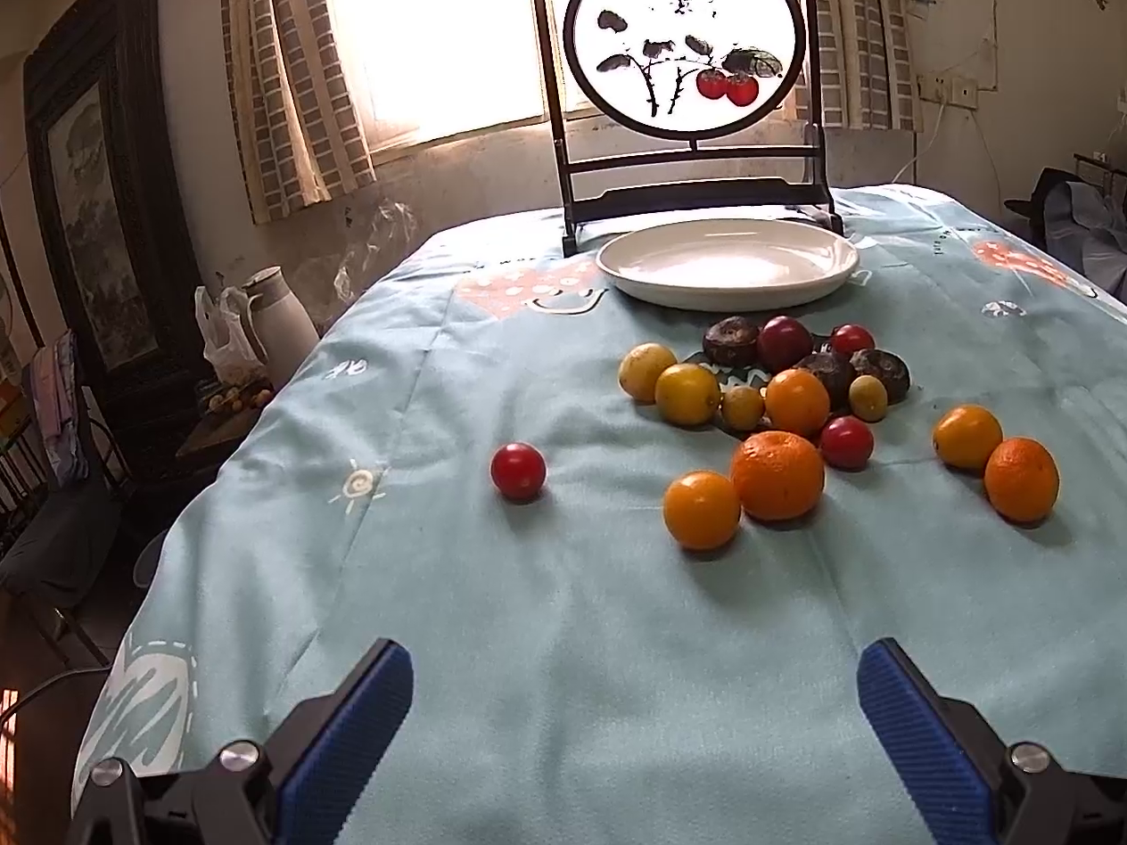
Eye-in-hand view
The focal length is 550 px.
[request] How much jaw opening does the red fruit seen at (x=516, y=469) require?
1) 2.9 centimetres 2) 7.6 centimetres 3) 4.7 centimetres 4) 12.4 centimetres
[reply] 1)
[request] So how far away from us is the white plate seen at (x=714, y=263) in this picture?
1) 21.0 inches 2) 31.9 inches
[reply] 1)
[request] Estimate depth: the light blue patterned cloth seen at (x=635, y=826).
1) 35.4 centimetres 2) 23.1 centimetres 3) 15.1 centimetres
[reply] 3)
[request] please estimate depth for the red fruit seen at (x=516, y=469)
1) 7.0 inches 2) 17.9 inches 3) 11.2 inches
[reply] 3)
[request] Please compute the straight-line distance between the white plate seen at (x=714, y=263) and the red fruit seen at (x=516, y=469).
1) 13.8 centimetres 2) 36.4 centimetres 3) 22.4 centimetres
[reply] 2)
